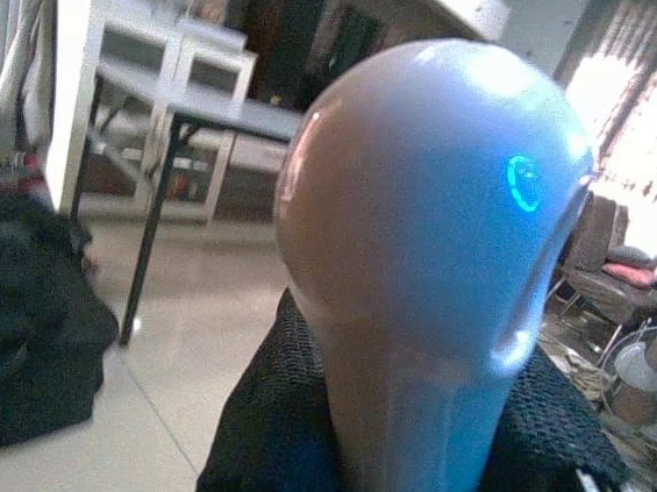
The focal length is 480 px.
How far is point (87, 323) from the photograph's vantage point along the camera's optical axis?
3.136 feet

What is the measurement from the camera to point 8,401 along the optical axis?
2.767 feet

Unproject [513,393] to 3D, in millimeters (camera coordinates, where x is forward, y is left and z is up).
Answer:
(59, -23, -19)

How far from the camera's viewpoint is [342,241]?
0.199 feet

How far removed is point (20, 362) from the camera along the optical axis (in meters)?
0.812

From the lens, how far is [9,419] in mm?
862

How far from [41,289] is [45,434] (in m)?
0.281

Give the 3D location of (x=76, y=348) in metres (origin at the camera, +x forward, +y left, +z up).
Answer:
(0.897, 0.468, -0.190)

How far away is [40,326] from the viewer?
0.848 metres

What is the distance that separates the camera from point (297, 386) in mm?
61

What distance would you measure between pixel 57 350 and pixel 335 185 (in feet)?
3.172

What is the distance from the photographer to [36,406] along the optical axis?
88.3cm

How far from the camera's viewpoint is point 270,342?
7.5cm

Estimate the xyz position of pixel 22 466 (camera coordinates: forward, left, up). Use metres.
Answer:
(0.877, 0.554, -0.401)
